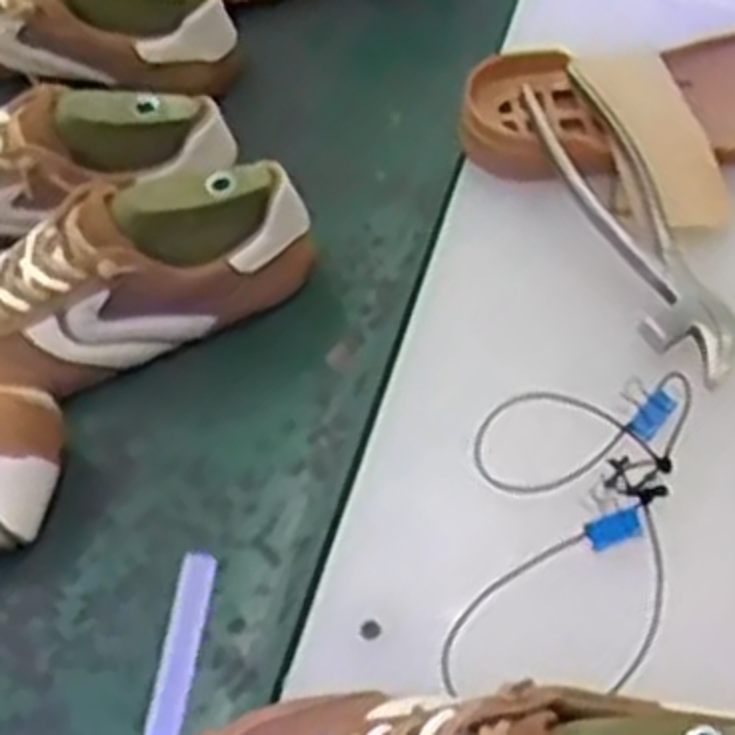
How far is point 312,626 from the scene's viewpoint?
648 millimetres

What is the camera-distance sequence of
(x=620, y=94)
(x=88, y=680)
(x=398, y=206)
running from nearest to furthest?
(x=88, y=680), (x=620, y=94), (x=398, y=206)

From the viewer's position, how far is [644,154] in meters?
0.757

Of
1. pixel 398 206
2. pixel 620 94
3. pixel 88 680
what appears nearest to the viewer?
pixel 88 680

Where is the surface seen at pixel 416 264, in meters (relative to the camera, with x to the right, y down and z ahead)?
(0.029, -0.061, 0.805)

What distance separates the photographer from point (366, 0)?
38.23 inches

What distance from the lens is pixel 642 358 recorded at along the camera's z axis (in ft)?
2.318

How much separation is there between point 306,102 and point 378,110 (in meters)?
0.053

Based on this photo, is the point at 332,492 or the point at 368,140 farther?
the point at 368,140

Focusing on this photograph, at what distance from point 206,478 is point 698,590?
0.265 m

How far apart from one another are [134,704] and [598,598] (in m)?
0.231

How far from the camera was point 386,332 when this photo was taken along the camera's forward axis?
78.6 cm

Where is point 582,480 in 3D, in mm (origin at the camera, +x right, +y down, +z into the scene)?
(105, 55, 672)

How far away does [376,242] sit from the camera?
2.727 ft

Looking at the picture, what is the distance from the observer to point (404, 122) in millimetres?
889

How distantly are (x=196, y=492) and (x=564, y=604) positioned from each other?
209 millimetres

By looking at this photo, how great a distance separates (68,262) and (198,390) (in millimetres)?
104

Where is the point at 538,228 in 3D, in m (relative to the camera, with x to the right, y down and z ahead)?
(0.094, -0.076, 0.746)

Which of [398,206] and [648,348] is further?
[398,206]

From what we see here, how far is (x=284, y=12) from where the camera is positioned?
3.176 ft

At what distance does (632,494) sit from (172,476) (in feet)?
0.821

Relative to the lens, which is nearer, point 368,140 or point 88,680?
point 88,680

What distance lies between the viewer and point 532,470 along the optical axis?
2.227 feet
